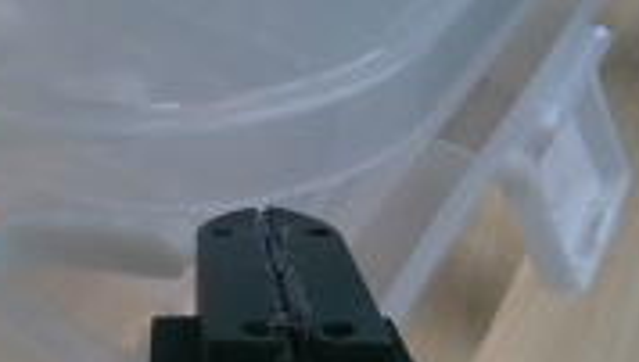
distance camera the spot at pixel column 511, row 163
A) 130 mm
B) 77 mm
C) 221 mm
C

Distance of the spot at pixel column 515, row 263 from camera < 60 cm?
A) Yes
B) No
A

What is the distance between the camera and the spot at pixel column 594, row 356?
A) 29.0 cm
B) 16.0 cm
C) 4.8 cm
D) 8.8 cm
A

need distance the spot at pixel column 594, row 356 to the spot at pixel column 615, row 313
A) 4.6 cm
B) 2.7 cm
B

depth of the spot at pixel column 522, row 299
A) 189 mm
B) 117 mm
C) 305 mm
C

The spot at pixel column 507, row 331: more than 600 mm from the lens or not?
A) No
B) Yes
A

